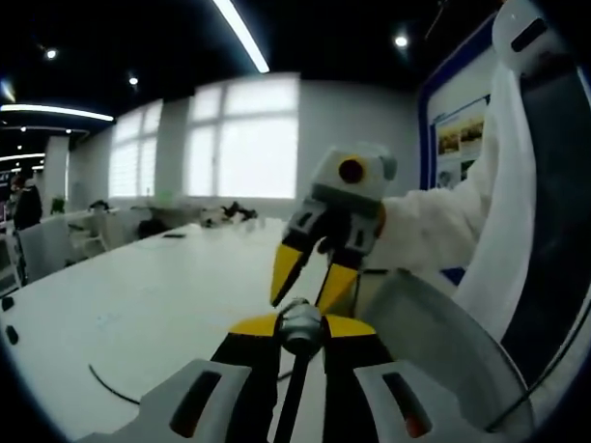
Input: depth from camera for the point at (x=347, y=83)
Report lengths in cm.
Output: 216.3 centimetres
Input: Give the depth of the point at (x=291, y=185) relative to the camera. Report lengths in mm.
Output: 2505 millimetres
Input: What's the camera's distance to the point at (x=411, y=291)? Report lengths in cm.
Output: 26.1 centimetres
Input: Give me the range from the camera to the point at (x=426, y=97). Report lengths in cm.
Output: 179.8 centimetres
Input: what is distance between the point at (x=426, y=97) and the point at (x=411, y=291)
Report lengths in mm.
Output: 2663 millimetres
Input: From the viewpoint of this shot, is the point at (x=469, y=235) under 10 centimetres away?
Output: no
